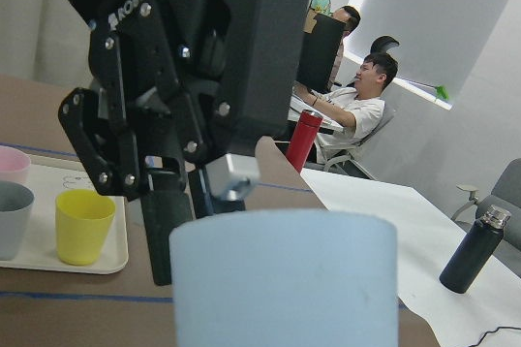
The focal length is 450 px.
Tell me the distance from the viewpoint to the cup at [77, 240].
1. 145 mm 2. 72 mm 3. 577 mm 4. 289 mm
3
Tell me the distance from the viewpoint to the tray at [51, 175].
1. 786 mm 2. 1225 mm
1
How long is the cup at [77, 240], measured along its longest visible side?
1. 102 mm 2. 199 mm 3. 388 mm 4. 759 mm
1
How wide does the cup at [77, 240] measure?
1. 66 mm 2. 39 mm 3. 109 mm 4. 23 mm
1
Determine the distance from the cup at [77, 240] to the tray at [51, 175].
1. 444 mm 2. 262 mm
2
